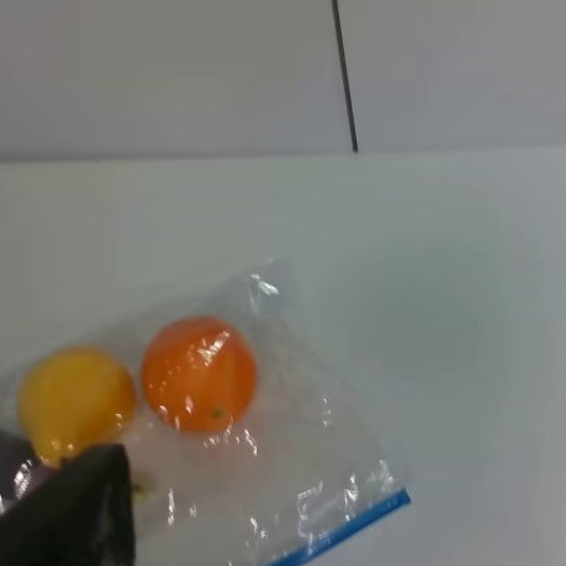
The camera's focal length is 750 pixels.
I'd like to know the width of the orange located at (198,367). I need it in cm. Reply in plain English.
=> Side to side, the width of the orange located at (198,367) is about 7.4 centimeters.
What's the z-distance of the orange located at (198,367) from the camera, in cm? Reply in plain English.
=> From where the picture was taken, the orange located at (198,367) is about 48.0 centimeters away.
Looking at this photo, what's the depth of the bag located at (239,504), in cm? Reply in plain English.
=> The distance between the lens and the bag located at (239,504) is 46.6 centimeters.
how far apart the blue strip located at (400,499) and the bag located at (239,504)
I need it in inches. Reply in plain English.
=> The distance separating the blue strip located at (400,499) and the bag located at (239,504) is roughly 3.9 inches.
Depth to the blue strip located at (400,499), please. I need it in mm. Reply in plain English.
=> The depth of the blue strip located at (400,499) is 451 millimeters.
